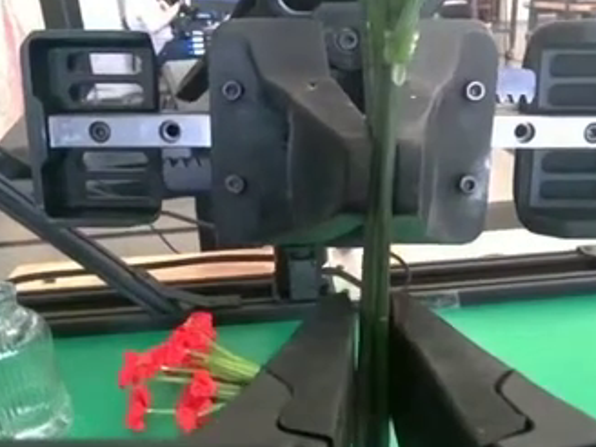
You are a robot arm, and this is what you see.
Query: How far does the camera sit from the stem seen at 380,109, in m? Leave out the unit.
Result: 0.104
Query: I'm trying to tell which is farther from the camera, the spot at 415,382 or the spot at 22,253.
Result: spot at 22,253
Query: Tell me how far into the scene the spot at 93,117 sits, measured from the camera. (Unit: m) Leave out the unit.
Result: 0.168
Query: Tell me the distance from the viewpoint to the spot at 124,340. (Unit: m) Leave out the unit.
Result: 0.584
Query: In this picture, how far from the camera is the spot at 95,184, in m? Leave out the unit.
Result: 0.178
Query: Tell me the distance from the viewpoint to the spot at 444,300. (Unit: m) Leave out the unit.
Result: 0.602
